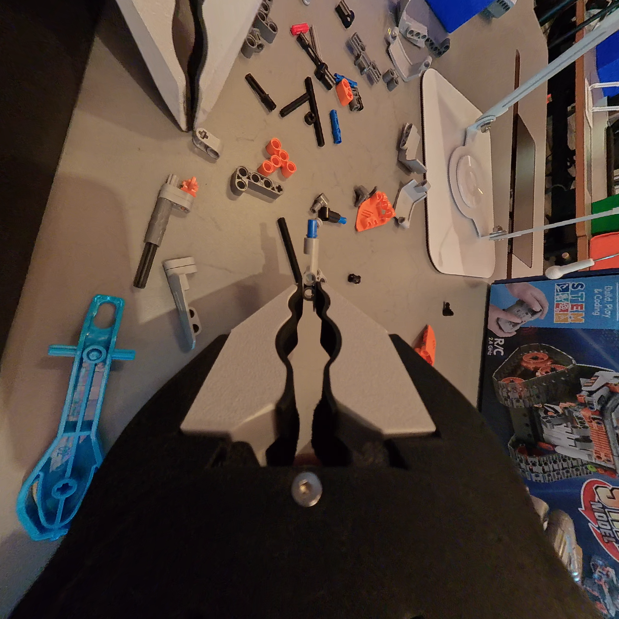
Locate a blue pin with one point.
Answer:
[312,229]

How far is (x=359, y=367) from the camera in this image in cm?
8.1

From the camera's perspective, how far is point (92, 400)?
11.2 centimetres

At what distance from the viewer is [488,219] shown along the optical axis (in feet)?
1.165

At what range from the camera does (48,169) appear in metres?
0.104

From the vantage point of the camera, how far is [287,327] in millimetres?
100

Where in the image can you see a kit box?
(552,385)

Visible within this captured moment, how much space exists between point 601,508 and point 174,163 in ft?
1.424

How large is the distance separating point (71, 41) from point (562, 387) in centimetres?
44.5

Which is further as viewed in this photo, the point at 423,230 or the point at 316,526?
the point at 423,230

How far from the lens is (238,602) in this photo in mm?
37

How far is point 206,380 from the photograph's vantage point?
7.6 centimetres

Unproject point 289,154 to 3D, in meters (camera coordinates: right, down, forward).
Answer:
(-0.014, -0.109, 0.182)

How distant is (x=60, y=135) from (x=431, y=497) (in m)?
0.174

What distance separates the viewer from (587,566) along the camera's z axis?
0.231 meters

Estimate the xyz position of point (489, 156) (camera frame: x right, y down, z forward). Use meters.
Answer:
(0.256, -0.217, 0.369)

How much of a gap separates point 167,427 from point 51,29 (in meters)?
0.156

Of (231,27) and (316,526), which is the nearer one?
(316,526)

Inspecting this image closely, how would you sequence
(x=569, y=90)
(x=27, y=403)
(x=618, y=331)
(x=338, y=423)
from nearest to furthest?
1. (x=338, y=423)
2. (x=27, y=403)
3. (x=618, y=331)
4. (x=569, y=90)
